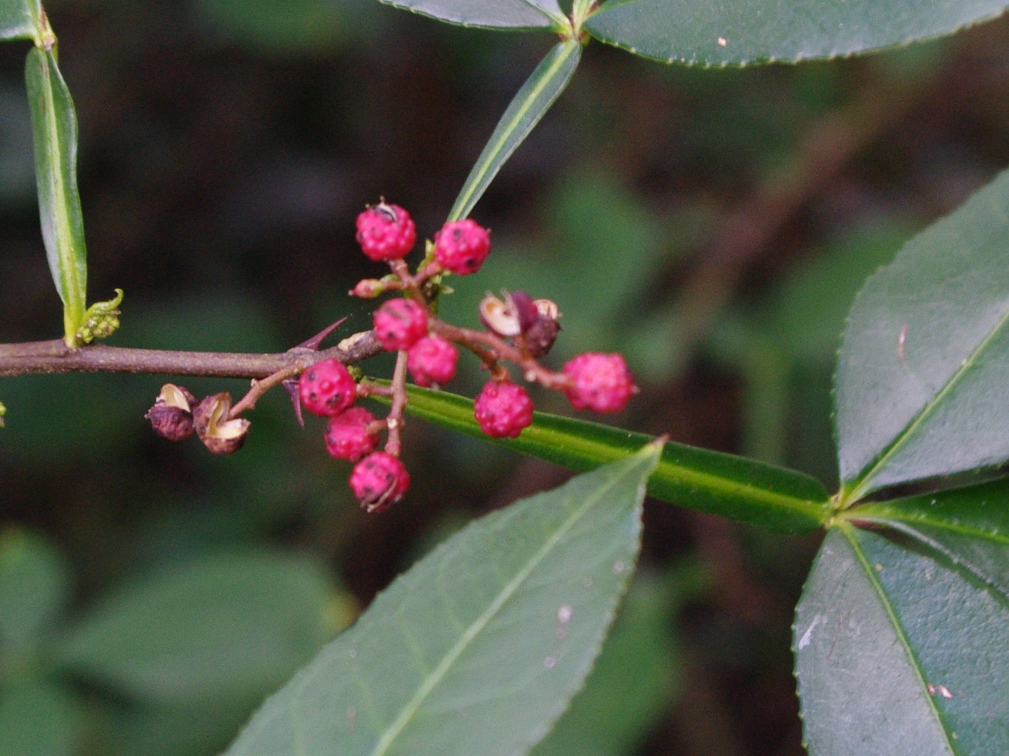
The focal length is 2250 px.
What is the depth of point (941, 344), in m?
0.18
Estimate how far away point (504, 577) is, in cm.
15.6
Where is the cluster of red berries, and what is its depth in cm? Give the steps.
Position in the image: (415, 361)
Edges: (153, 426), (617, 355)
Size in the image = √((617 - 153)² + (426 - 355)²) = 469 px
Real size ≈ 3.6 cm
Distance from the camera = focal length · real size / size in the image = 2250 · 3.6 / 469 = 17.3 cm
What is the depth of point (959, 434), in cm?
17.6
